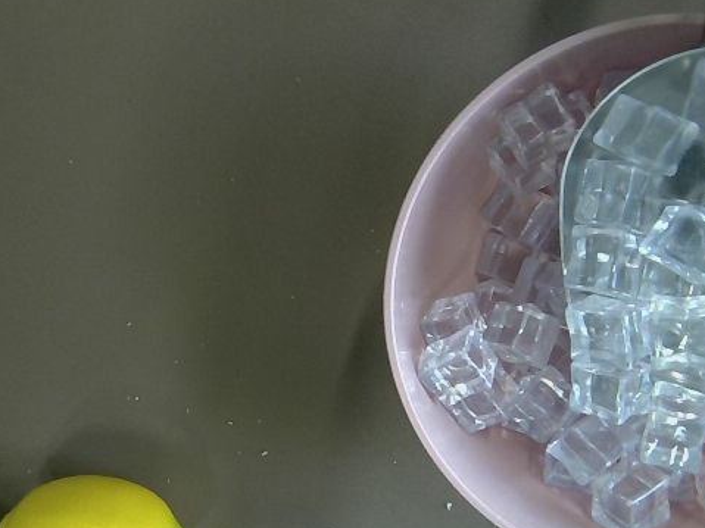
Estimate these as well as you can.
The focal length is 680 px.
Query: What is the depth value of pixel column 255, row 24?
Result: 34.8 cm
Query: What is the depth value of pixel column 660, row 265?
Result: 25.0 cm
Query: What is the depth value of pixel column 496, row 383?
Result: 28.3 cm
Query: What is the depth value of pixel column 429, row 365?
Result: 27.6 cm
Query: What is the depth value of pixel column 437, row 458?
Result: 25.1 cm
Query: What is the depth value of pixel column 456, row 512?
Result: 35.2 cm
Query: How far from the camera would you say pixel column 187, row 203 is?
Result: 35.6 cm
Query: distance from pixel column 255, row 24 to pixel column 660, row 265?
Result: 22.6 cm
